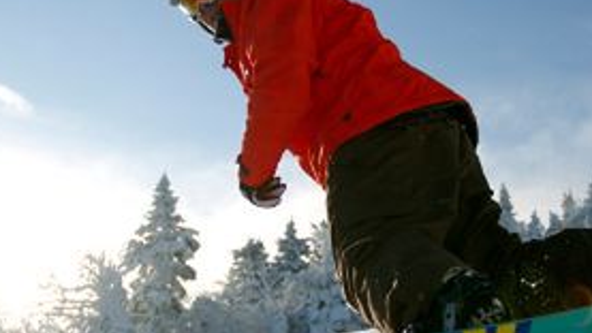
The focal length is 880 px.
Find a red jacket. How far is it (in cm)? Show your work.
Pixel: (313, 73)
Edges: (227, 1), (372, 127)
Apparent size = √((372 − 227)² + (127 − 1)²) = 192 px
Real size ≈ 53.2 cm
Distance = focal length × real size ÷ apparent size = 880 × 53.2 ÷ 192 = 243.8 cm
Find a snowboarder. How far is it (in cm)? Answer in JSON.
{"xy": [392, 159], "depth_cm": 236.1}
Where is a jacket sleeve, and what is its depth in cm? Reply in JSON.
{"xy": [278, 80], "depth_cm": 231.3}
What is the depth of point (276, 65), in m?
2.326
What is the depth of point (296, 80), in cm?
231.8
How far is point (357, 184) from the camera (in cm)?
235.6
